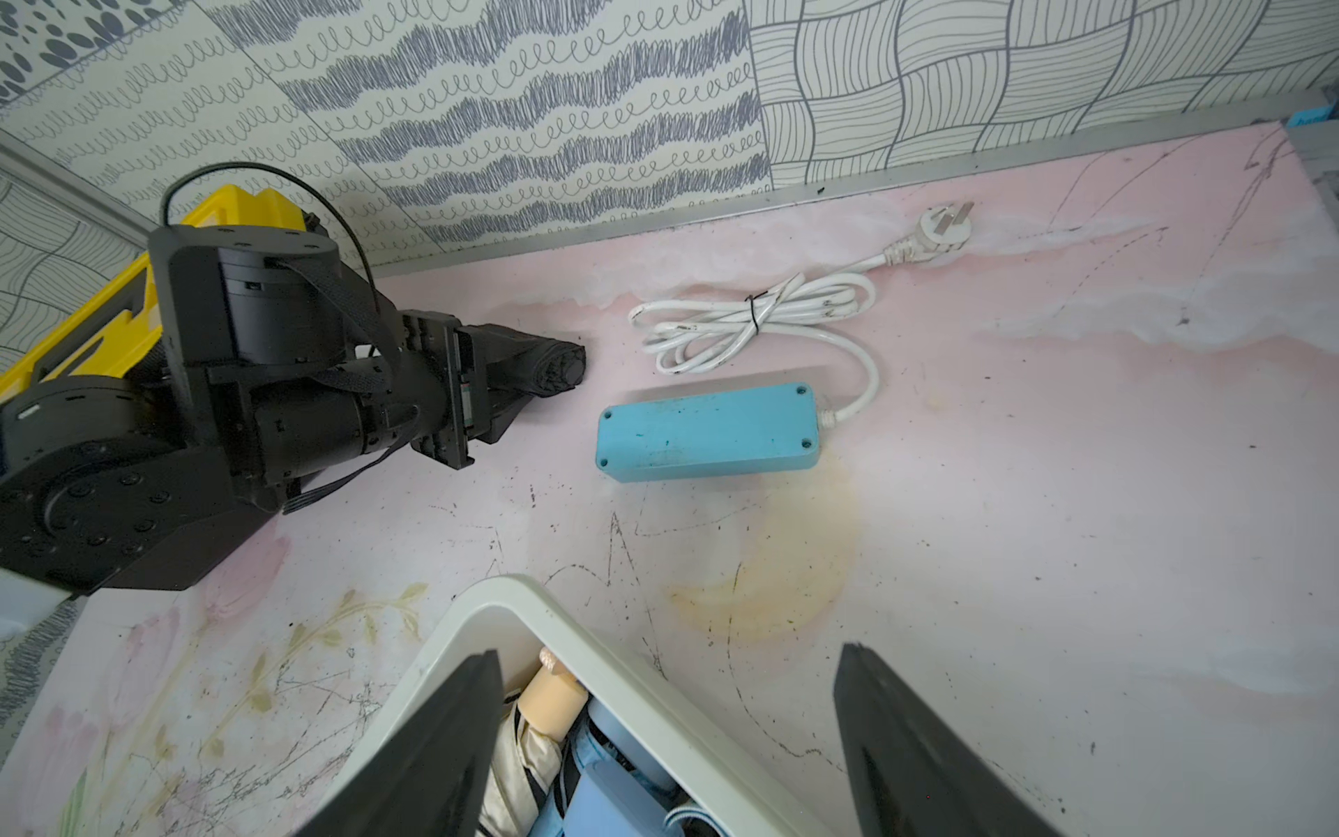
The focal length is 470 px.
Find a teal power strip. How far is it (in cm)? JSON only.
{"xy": [746, 431], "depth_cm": 31.8}
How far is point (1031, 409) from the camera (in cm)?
29.3
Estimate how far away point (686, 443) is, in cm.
33.0
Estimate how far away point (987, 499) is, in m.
0.28
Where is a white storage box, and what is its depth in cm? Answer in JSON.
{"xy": [504, 614], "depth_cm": 20.9}
